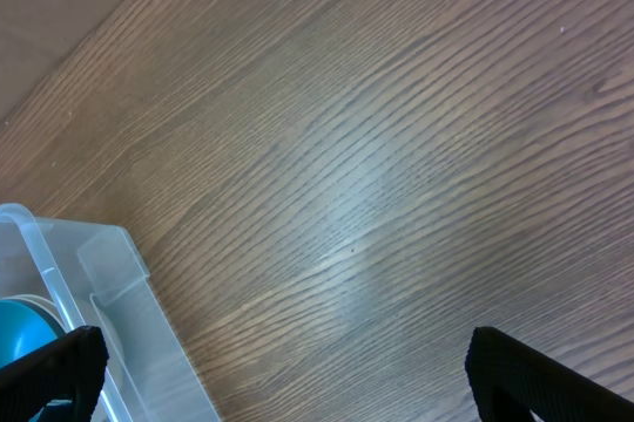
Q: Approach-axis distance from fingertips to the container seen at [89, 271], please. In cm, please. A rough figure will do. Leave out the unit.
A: 30
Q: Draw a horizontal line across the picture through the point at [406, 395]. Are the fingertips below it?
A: no
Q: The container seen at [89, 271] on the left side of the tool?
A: yes
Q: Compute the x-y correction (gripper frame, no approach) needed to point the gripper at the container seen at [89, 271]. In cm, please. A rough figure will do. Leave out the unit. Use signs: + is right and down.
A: (-23, 18)
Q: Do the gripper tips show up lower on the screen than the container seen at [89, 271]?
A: yes
